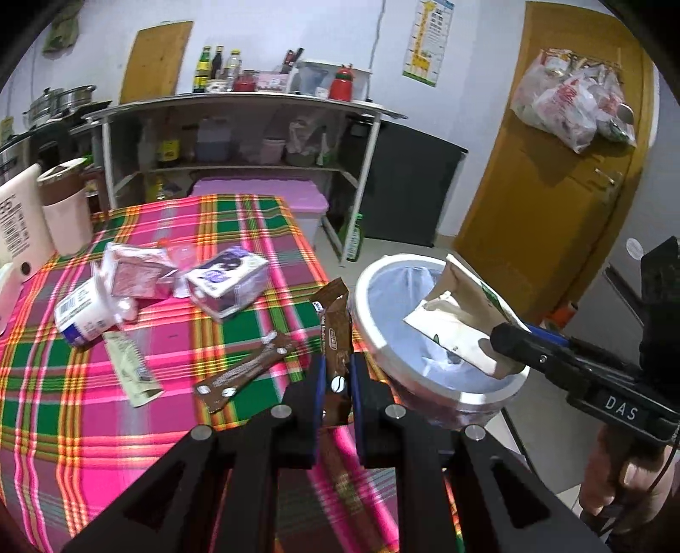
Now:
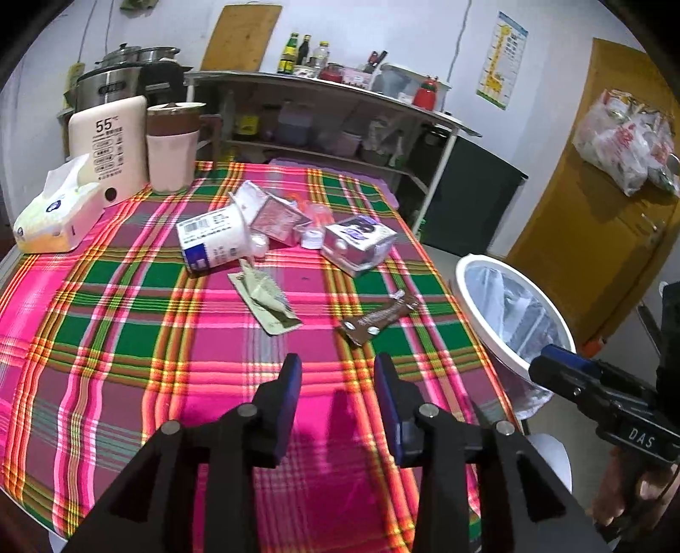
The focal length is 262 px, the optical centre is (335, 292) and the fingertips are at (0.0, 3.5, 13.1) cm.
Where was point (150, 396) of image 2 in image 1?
[60, 469]
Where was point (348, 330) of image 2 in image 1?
[201, 395]
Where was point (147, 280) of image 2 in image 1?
[50, 360]
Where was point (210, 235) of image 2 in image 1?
[77, 314]
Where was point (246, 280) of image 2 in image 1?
[113, 352]
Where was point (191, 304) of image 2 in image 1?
[79, 380]
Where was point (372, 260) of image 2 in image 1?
[235, 302]
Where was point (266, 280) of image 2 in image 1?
[130, 348]
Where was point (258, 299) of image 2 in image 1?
[125, 370]
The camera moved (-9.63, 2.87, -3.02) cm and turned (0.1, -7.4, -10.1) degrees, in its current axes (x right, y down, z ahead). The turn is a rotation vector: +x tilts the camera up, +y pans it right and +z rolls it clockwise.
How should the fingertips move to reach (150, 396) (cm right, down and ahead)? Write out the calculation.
In image 1: (60, 469)
Lens distortion: too large to triangulate
Depth by eye ≈ 12.8 cm
Right of the camera ≈ -12.0 cm
Down from the camera ≈ 6.7 cm
From the fingertips = (right, down, depth) − fingertips = (-12.0, 6.7, 12.8) − (0.0, 3.5, 13.1) = (-12.0, 3.2, -0.3) cm
Between the fingers? no
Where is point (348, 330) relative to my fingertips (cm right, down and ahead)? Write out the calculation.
In image 1: (201, 395)
Lens distortion: too large to triangulate
Depth by eye ≈ 20.2 cm
Right of the camera = (x − centre x) × depth / focal length = (348 − 335) × 20.2 / 262 = 1.0 cm
Down from the camera = (y − centre y) × depth / focal length = (330 − 292) × 20.2 / 262 = 2.9 cm
From the fingertips = (right, down, depth) − fingertips = (1.0, 2.9, 20.2) − (0.0, 3.5, 13.1) = (1.0, -0.6, 7.1) cm
Between the fingers? no
